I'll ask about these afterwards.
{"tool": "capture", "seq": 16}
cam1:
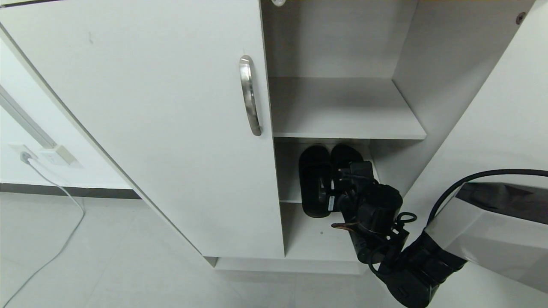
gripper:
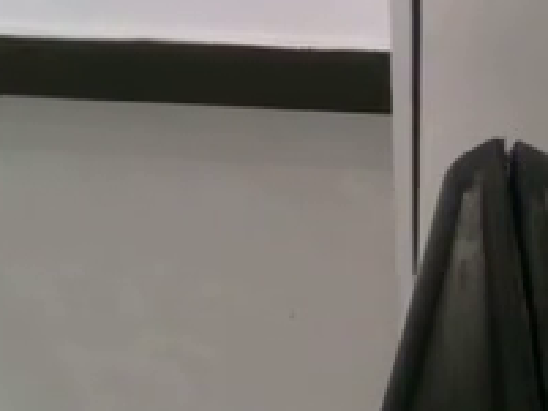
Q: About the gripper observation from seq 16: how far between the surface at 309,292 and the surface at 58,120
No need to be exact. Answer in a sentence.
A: I'd say 31 centimeters.
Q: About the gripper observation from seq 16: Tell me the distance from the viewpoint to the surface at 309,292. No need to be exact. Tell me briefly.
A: Approximately 75 centimeters.
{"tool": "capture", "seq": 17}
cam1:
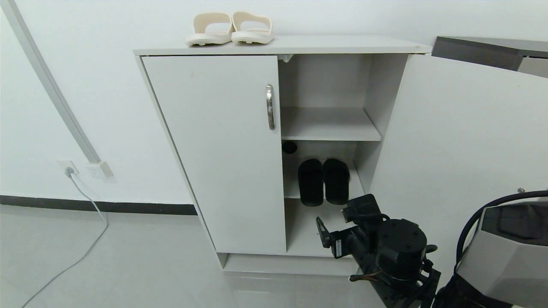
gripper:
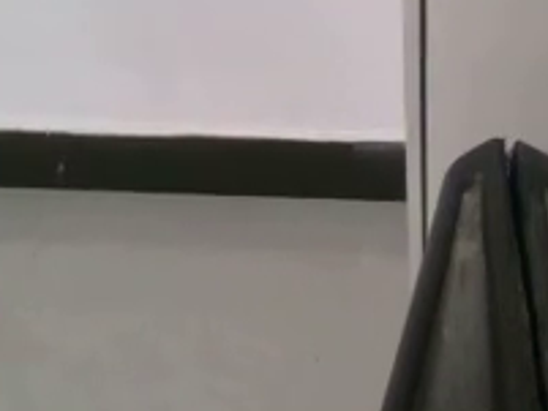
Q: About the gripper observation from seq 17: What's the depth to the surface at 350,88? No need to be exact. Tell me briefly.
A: 92 centimeters, roughly.
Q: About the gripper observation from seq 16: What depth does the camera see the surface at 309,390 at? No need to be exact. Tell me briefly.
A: Looks like 70 centimeters.
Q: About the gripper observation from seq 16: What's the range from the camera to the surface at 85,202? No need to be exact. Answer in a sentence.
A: I'd estimate 83 centimeters.
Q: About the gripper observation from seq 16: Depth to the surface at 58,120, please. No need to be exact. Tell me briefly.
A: About 89 centimeters.
